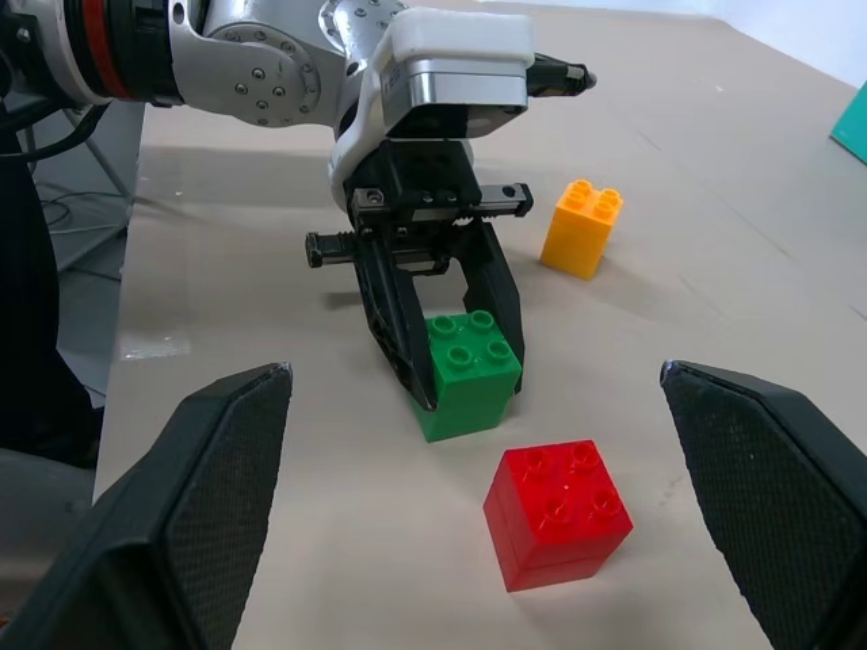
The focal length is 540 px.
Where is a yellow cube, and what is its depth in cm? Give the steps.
Pixel: (581, 228)
Opposite edges: (565, 273), (594, 189)
Apparent size = sqrt((594 - 565)**2 + (273 - 189)**2) = 89 px
Actual size ~ 4.6 cm
Depth = focal length * actual size / apparent size = 540 * 4.6 / 89 = 27.9 cm
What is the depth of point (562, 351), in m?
0.246
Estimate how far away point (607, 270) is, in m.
0.295
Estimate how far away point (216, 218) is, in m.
0.291
